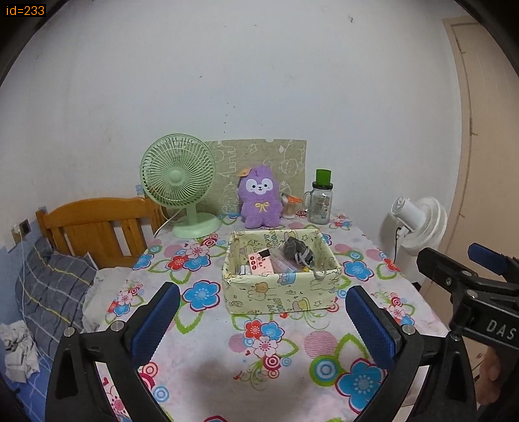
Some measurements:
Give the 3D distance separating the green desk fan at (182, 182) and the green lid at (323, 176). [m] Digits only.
0.433
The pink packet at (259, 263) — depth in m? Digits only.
0.368
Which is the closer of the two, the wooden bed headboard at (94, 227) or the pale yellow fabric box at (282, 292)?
pale yellow fabric box
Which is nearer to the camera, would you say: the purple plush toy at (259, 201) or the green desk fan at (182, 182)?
green desk fan
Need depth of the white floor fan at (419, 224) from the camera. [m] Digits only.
0.666
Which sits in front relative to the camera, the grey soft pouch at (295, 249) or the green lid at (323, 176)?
grey soft pouch
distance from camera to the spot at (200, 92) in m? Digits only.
0.566
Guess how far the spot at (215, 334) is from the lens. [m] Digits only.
0.300
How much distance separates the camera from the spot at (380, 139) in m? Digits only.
0.692
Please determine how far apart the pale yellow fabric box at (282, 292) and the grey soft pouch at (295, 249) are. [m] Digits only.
0.087
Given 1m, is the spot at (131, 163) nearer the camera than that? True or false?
True
